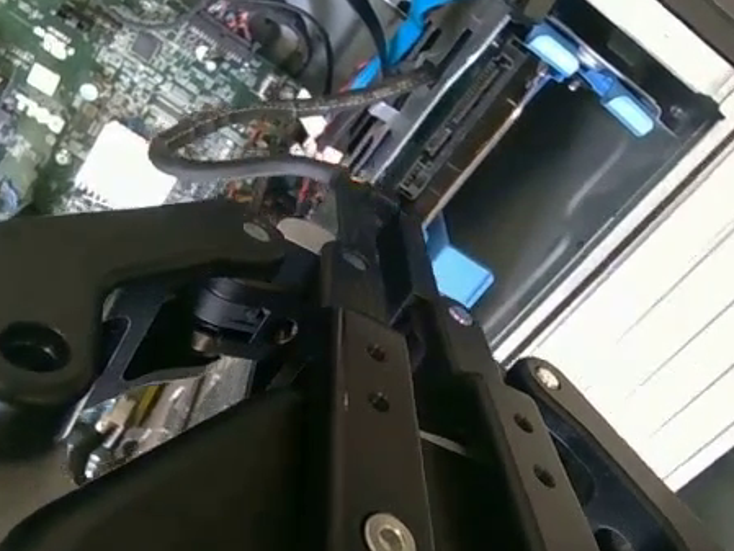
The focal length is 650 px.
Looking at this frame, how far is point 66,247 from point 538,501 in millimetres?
69

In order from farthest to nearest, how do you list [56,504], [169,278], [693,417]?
1. [693,417]
2. [169,278]
3. [56,504]

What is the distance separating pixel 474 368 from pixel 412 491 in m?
0.042

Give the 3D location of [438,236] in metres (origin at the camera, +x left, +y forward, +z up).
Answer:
(-0.025, 0.230, 0.014)

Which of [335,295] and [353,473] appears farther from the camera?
[335,295]

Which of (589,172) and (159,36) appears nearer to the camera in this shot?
(589,172)

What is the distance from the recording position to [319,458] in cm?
7.5

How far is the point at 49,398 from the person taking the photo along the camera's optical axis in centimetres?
6.6

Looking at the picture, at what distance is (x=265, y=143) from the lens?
1.090 ft

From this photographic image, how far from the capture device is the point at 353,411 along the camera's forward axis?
0.081 metres

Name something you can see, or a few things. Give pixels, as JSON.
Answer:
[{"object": "thin black wire", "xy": [232, 126]}]

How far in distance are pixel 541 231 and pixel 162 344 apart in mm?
178

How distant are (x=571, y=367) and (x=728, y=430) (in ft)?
0.423

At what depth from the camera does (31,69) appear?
32.4cm

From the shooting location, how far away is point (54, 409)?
0.067 meters

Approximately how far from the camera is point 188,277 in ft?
0.320

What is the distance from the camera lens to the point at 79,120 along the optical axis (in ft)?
1.104

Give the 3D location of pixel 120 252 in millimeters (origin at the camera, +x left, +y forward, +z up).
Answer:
(34, 89, 3)
